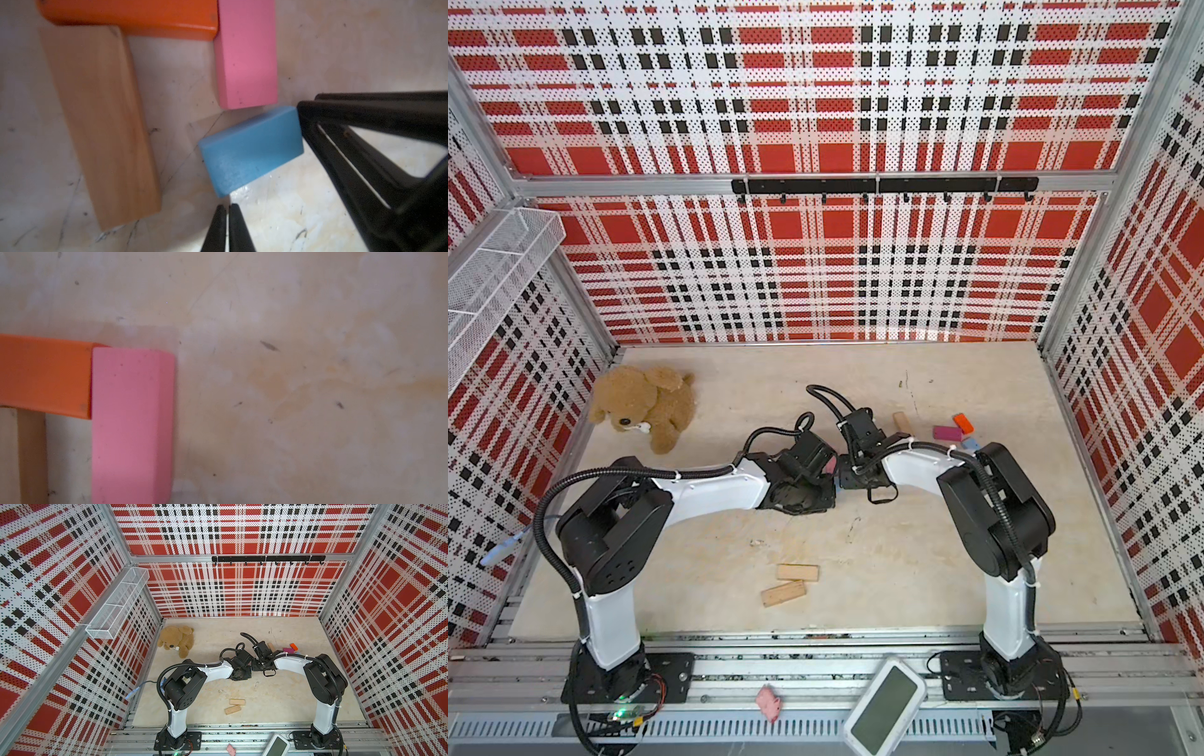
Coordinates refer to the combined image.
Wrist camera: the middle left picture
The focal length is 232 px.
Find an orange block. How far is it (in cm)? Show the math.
Position in the image: (32, 373)
Edges: (29, 410), (41, 337)
Span in the image = sqrt((41 - 29)^2 + (410 - 337)^2) = 74 px
Real span: about 2.9 cm
Depth = focal length * real span / span in the image = 232 * 2.9 / 74 = 9.1 cm
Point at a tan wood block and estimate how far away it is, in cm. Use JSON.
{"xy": [11, 490], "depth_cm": 10.6}
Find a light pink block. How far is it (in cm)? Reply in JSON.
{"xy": [131, 429], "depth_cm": 9.0}
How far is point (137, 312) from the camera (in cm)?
10.3
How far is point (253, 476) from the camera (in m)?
0.097
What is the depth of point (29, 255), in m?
0.112
